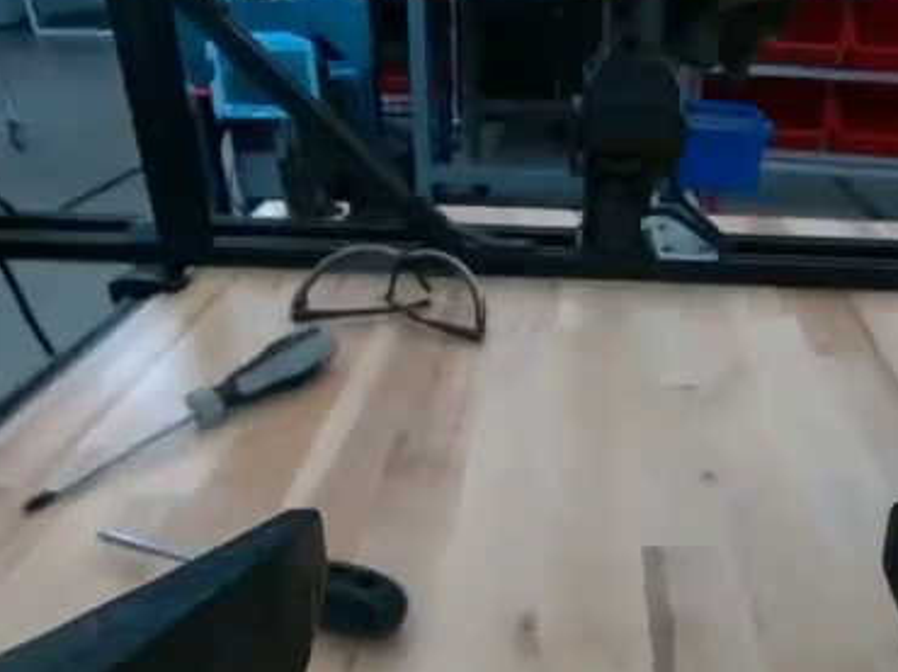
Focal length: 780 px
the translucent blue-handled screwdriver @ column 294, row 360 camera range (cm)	48
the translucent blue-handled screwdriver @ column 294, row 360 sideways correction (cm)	left: 15
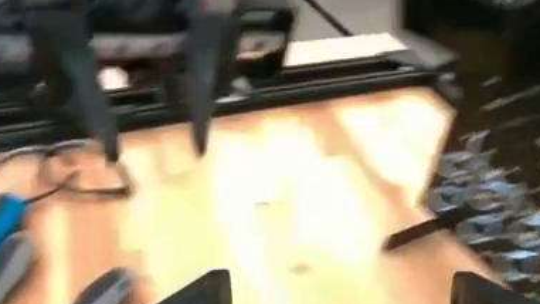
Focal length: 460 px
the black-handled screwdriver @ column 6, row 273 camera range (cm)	37
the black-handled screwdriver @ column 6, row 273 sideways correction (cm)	left: 25
